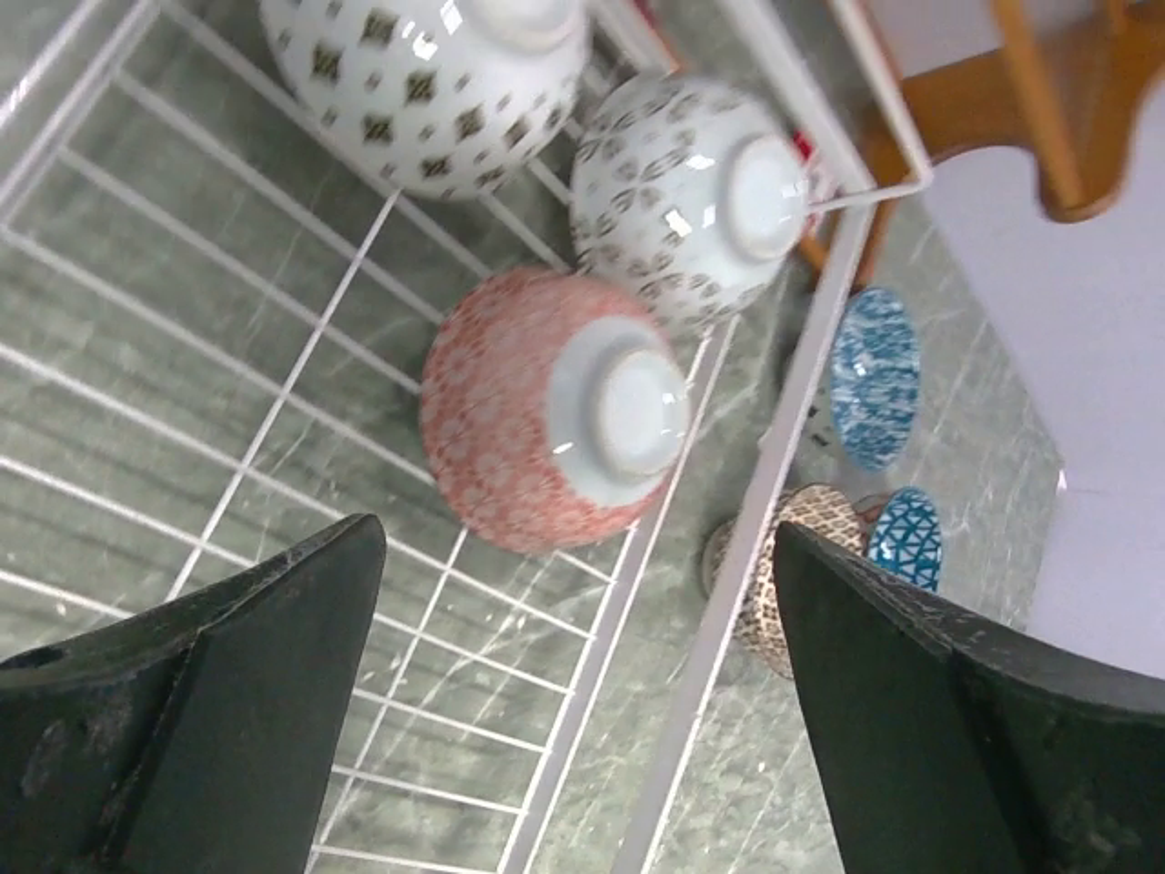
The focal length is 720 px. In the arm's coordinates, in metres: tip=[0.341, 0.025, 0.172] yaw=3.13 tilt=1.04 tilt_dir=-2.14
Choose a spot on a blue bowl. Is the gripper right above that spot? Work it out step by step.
Blue bowl: pixel (876, 363)
Going straight down, the gripper lands at: (586, 531)
Error right in the picture ≈ 0.392 m
Error up in the picture ≈ 0.057 m
Picture right, in the arm's axes = (cos(yaw), sin(yaw)) = (cos(3.13), sin(3.13)) = (-1.000, 0.012)
Picture up, in the arm's axes = (-sin(yaw), cos(yaw)) = (-0.012, -1.000)
Move = error right × picture right + error up × picture up = 0.392 × (-1.000, 0.012) + 0.057 × (-0.012, -1.000) = (-0.393, -0.052) m
Goal = tip + move = (0.341, 0.025) + (-0.393, -0.052) = (-0.052, -0.027) m
Length of the move = √((-0.393)² + (-0.052)²) = 0.396 m
Lined up (within 0.02 m)? 0.396 ≥ 0.02, so no
